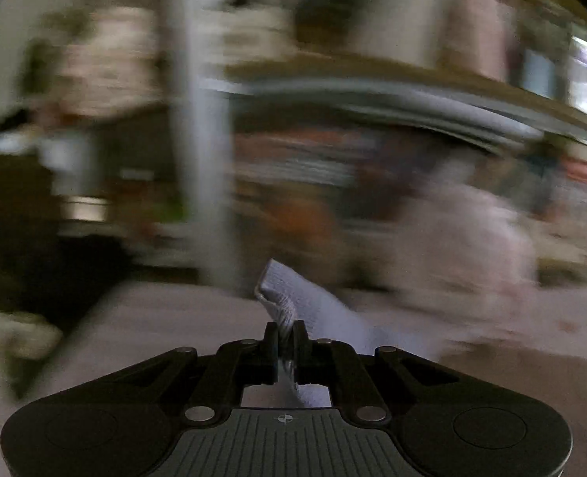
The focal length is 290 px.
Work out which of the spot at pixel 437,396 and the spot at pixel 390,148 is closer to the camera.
the spot at pixel 437,396
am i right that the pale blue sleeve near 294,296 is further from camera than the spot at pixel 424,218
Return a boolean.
false
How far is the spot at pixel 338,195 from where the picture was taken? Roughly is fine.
36 centimetres
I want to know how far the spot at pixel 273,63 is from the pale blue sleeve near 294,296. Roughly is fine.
32 centimetres
